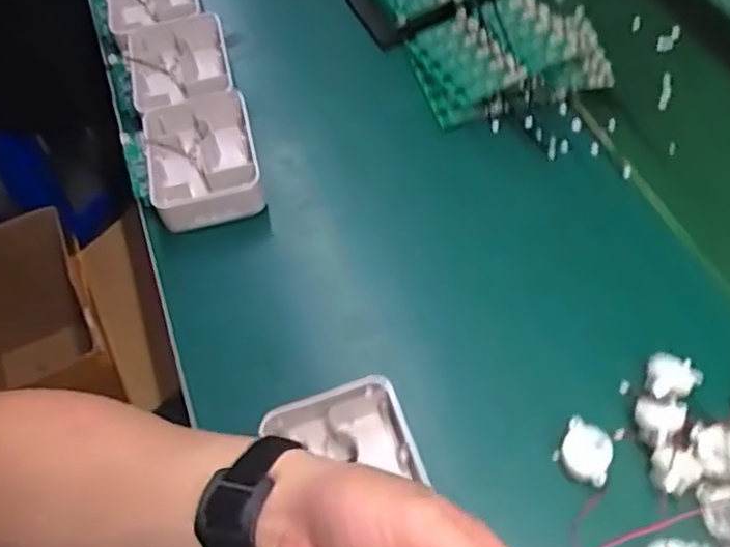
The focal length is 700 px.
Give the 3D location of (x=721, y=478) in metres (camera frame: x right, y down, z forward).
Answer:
(0.240, 0.138, 0.474)

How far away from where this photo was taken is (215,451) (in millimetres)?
365

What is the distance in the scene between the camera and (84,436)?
38.0cm

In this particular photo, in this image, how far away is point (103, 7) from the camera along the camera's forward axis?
2.624 ft

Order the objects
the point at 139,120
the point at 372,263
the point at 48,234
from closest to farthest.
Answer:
1. the point at 139,120
2. the point at 372,263
3. the point at 48,234

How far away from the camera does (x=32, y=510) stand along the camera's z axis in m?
0.38

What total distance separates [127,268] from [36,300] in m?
0.17

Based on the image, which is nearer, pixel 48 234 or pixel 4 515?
pixel 4 515

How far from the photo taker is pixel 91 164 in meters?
1.49

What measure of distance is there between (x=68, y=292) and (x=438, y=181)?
77.8 centimetres

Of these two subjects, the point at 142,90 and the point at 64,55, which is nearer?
the point at 142,90

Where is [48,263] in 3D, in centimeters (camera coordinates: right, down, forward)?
(-54.3, -1.7, 120.6)

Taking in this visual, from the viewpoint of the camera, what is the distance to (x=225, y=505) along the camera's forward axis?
0.33m

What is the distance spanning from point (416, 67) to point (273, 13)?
219 millimetres

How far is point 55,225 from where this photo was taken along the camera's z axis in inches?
46.55

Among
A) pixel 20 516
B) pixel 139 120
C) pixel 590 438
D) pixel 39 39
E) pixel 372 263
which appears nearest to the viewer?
pixel 20 516

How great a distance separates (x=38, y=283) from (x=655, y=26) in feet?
3.40

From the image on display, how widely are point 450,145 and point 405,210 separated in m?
0.08

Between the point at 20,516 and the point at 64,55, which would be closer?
the point at 20,516

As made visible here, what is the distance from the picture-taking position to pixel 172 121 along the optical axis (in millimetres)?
682

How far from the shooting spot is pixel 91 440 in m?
0.38

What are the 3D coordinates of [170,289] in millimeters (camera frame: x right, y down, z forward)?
(-204, 17, 737)

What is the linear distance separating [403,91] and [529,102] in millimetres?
131
